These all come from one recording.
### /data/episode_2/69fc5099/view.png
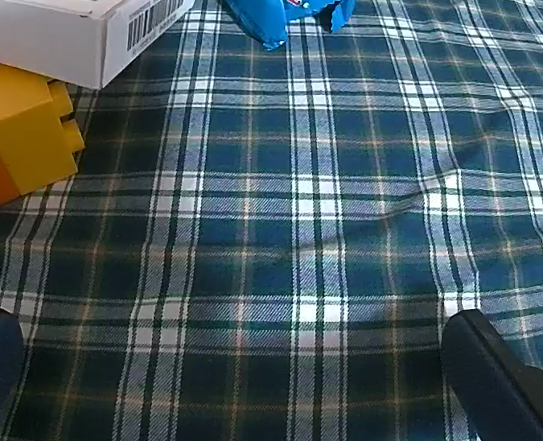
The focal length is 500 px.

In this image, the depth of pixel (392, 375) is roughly 0.113 m.
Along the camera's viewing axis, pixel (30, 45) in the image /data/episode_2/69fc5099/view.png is 0.105 m out.
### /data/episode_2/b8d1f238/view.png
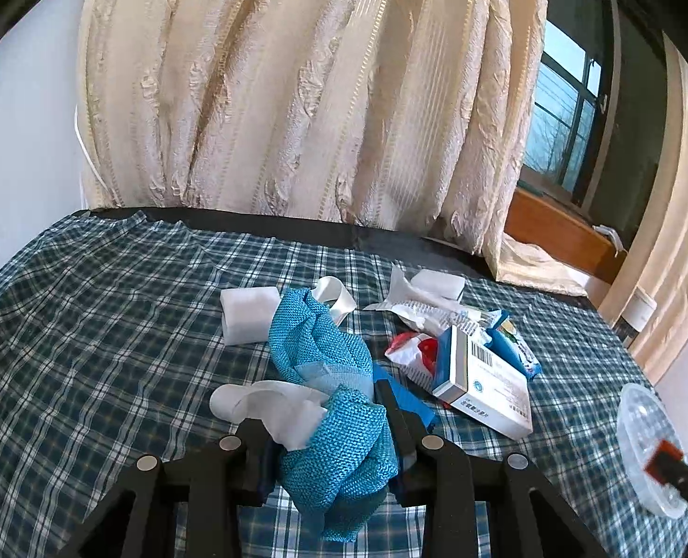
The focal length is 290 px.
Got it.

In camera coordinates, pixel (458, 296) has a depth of 0.309 m.
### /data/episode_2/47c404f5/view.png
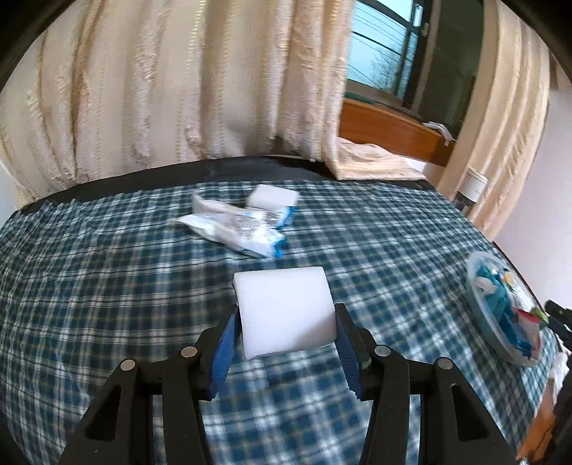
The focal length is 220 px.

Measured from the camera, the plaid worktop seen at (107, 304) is 0.159 m away.
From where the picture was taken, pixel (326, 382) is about 0.151 m away.
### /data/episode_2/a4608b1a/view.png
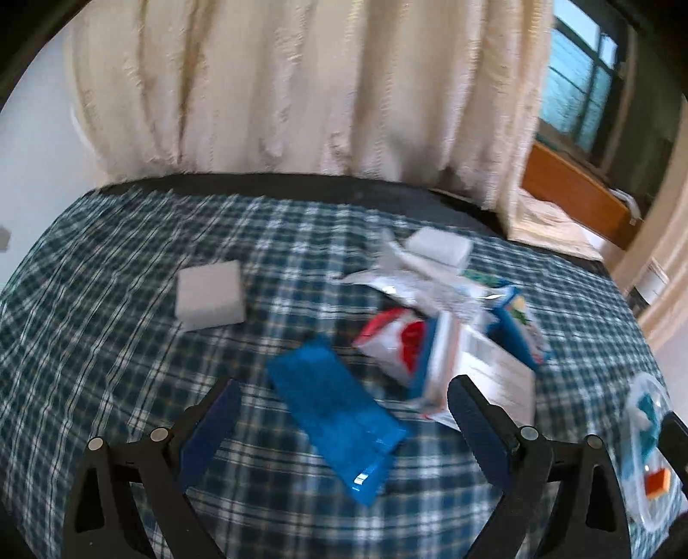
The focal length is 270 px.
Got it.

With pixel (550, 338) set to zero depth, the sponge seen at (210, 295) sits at -0.055 m.
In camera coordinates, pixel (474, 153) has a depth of 0.264 m.
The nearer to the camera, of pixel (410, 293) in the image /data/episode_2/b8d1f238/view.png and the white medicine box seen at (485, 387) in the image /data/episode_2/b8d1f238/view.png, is the white medicine box seen at (485, 387) in the image /data/episode_2/b8d1f238/view.png.
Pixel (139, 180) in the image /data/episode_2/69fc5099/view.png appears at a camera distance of 0.136 m.
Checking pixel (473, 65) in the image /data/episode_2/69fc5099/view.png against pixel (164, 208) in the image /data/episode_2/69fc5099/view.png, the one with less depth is pixel (164, 208) in the image /data/episode_2/69fc5099/view.png.
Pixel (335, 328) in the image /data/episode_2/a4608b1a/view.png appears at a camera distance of 0.201 m.
